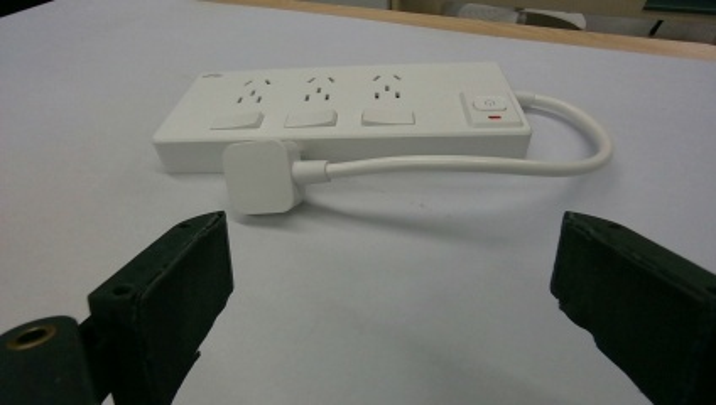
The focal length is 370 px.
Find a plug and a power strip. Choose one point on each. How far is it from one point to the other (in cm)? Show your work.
Plug: at (267, 172), depth ≈ 17.7 cm
Power strip: at (357, 112), depth ≈ 21.6 cm
Difference in the image plane ≈ 5.8 cm
Depth difference = 21.6 - 17.7 = 3.9 cm
Distance = √(difference in the image plane² + depth difference²) = √(5.8² + 3.9²) = 7.0 cm
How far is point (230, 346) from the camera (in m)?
0.14
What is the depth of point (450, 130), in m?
0.20
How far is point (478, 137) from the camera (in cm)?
19.6
